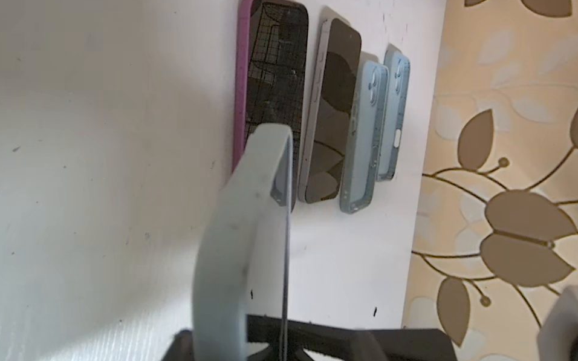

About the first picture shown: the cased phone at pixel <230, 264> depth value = 7.6 centimetres
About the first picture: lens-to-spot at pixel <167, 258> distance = 21.9 centimetres
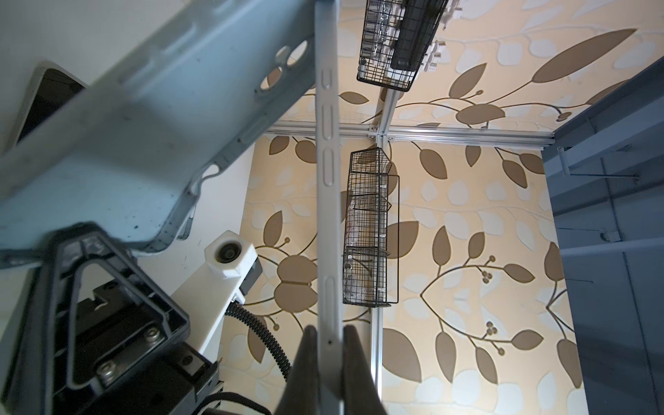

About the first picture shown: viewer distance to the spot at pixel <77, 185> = 16.5 centimetres
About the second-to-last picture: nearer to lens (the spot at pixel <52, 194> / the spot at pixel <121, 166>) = the spot at pixel <52, 194>
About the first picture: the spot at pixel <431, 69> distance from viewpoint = 69.3 centimetres
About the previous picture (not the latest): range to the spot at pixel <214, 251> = 7.7 centimetres
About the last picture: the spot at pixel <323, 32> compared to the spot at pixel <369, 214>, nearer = the spot at pixel <323, 32>
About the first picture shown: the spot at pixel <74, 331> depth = 17.9 centimetres
